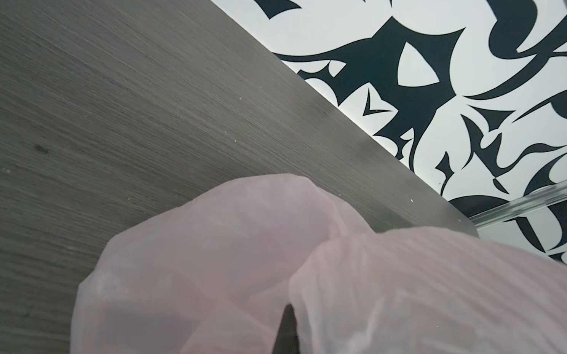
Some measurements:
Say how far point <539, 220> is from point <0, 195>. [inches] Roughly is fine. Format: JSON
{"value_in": 43}
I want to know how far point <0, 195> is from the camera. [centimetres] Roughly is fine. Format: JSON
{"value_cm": 17}
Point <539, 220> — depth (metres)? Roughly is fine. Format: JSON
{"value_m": 0.71}
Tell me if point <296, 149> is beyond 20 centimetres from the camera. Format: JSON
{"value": true}
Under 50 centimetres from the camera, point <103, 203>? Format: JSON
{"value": true}
